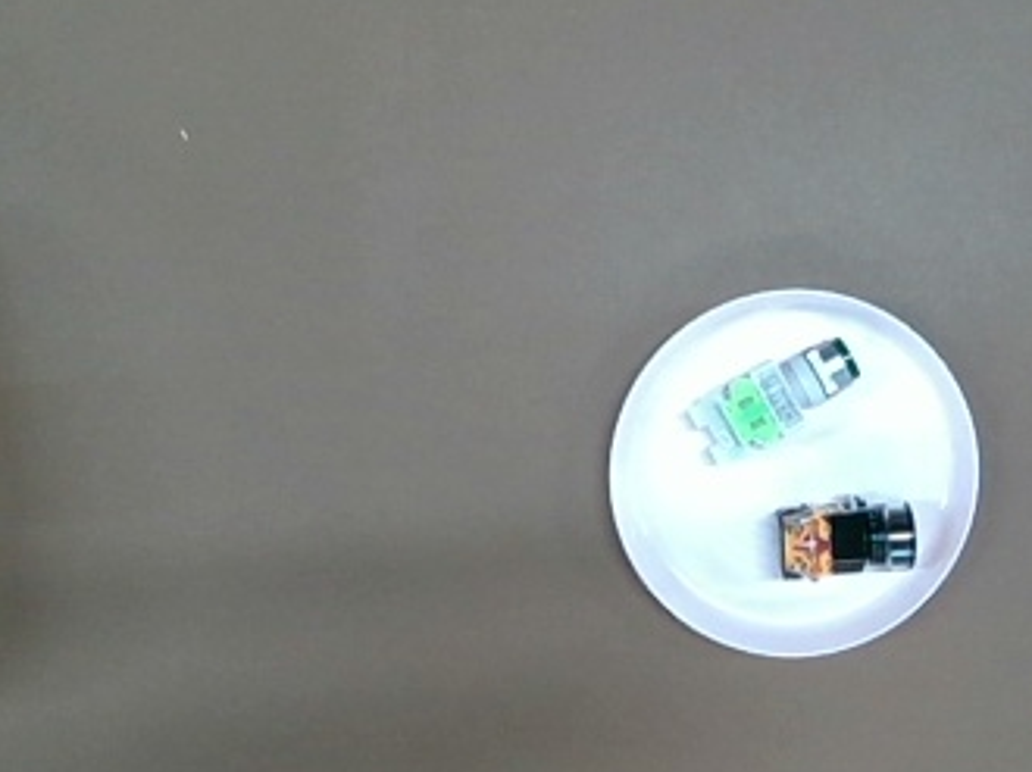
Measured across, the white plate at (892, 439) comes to 18.3 centimeters.
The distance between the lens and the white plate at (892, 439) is 61.4 centimeters.
